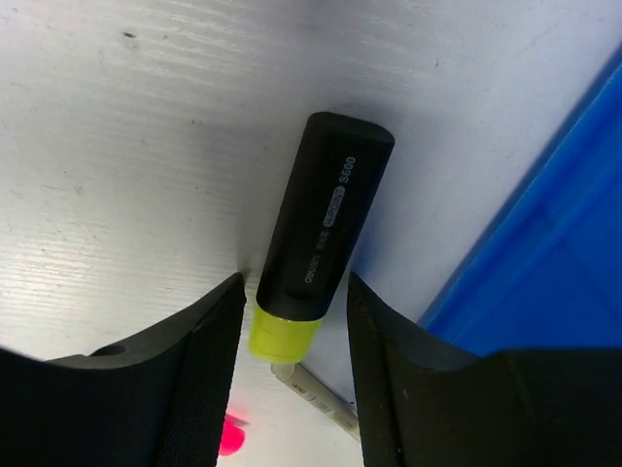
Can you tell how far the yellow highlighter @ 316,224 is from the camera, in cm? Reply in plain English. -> Measured from the camera, the yellow highlighter @ 316,224 is 11.2 centimetres away.
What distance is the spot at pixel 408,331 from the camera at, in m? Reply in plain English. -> The z-distance from the camera to the spot at pixel 408,331 is 0.090 metres.
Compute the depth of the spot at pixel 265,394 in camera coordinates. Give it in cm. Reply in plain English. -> Seen from the camera, the spot at pixel 265,394 lies at a depth of 21.8 centimetres.
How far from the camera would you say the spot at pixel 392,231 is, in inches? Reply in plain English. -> The camera sees the spot at pixel 392,231 at a depth of 5.1 inches.
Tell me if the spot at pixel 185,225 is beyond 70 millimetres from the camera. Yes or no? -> Yes
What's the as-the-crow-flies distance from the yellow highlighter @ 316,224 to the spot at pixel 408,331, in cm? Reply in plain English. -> The estimated distance from the spot at pixel 408,331 to the yellow highlighter @ 316,224 is 4.0 centimetres.
